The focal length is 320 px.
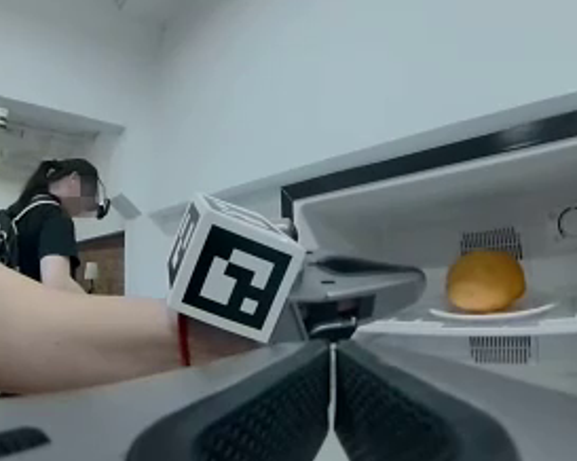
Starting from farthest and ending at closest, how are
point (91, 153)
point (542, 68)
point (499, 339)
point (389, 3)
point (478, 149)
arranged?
point (91, 153)
point (389, 3)
point (542, 68)
point (499, 339)
point (478, 149)

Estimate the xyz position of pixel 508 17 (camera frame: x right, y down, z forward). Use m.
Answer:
(0.678, -0.652, 0.721)

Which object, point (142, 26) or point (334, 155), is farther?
point (142, 26)

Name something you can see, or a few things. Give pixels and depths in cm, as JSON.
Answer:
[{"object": "white plate", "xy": [491, 314], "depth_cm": 30.0}]

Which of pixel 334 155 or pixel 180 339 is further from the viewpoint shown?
pixel 334 155

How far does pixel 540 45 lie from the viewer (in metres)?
0.669

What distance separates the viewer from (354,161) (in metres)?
1.119

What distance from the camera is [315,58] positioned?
1251mm

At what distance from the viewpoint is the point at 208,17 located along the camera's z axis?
1949 millimetres

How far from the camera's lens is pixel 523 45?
0.702 m

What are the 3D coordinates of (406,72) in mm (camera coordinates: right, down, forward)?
(405, -542, 969)

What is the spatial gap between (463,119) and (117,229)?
2914 mm

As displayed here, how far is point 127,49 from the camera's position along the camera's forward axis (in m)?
2.264

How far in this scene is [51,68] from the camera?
6.003 feet

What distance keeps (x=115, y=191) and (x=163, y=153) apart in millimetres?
595

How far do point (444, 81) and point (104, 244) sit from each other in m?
3.393

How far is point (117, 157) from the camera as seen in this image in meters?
2.439

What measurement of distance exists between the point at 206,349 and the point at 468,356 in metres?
0.416
